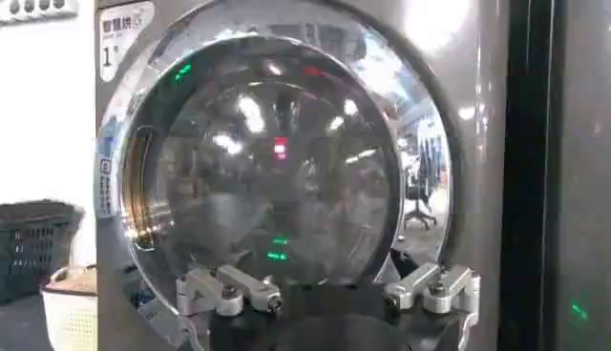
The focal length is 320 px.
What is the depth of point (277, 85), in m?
0.503
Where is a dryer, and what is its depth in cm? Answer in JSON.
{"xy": [302, 117], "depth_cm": 49.5}
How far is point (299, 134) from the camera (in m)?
0.494
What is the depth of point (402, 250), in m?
0.447
